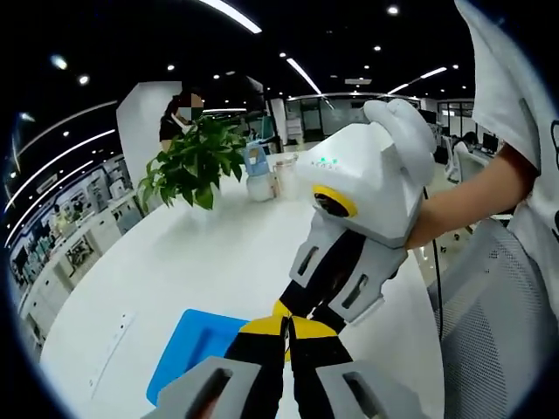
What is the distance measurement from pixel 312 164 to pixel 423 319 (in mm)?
283

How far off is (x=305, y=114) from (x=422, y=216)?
19.144ft

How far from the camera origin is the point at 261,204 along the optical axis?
637 mm

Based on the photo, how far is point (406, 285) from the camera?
26.3cm

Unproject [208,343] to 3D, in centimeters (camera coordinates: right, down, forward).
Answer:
(-12.8, 18.6, 22.7)

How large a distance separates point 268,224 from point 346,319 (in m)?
0.415

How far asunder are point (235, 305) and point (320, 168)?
28.9 centimetres

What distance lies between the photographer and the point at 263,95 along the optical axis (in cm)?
175.4

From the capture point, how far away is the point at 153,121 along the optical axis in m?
1.865

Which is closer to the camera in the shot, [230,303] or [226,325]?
[226,325]

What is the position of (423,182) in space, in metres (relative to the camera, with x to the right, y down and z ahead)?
(0.073, -0.024, 0.079)

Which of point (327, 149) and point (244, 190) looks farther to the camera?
point (244, 190)

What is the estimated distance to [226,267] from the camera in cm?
38.6

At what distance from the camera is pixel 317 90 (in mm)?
4460

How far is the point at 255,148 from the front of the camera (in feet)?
1.964

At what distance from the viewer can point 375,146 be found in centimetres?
8.1

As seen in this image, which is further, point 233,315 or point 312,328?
point 233,315

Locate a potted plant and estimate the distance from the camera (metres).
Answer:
[192, 161], 0.420 metres
